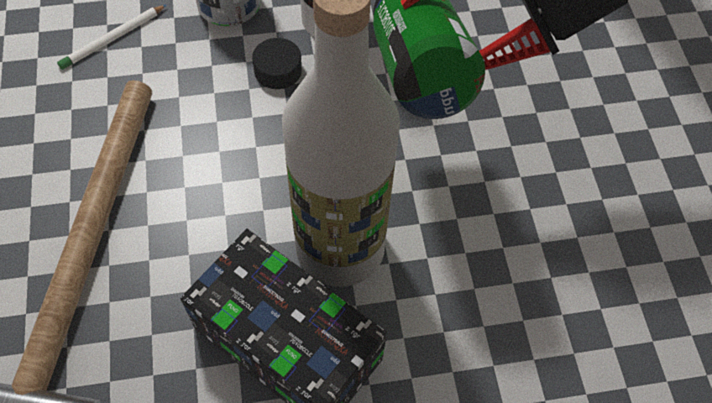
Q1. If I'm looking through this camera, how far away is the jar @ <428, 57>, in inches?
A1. 20.0 inches

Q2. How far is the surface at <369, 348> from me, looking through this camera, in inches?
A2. 21.6 inches

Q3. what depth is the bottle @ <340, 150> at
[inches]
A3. 18.6 inches

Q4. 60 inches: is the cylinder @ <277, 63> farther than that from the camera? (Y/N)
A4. N

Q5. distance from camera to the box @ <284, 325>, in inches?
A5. 21.9 inches

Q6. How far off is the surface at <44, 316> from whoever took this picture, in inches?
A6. 23.6 inches

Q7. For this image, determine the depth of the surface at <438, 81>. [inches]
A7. 20.5 inches

